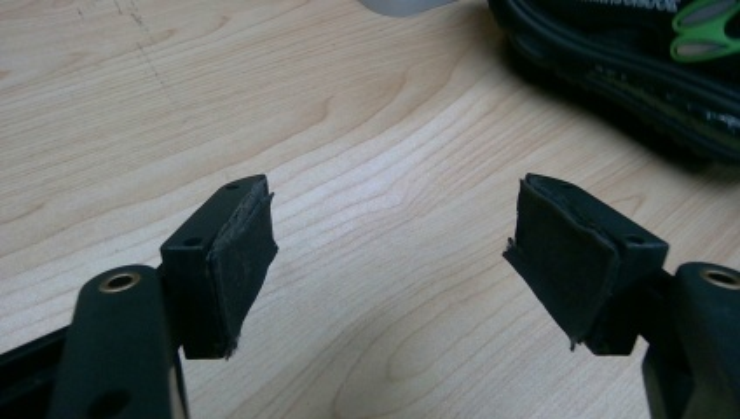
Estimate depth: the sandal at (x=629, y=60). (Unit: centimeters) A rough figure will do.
Looks like 18 centimeters.
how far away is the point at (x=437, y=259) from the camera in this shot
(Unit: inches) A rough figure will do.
About 6 inches.
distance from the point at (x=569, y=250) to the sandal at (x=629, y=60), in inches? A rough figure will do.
Roughly 6 inches.
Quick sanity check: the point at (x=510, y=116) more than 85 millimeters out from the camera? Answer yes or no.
Yes.
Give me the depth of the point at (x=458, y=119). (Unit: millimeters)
About 204 millimeters.
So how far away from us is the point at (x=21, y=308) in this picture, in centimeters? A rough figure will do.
13 centimeters, roughly.
